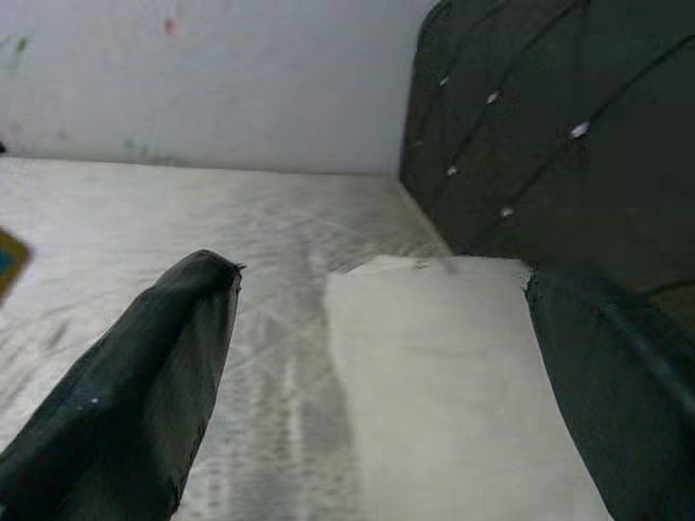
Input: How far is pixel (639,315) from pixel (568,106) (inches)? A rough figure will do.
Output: It comes to 26 inches.
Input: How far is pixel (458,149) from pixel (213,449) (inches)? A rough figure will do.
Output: It comes to 31 inches.
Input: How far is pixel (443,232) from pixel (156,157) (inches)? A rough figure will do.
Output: It comes to 36 inches.
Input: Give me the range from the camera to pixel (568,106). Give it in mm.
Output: Looks like 641 millimeters.
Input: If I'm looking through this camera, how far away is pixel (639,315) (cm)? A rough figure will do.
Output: The camera is 7 centimeters from pixel (639,315).
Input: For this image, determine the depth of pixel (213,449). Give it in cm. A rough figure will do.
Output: It's 54 centimeters away.
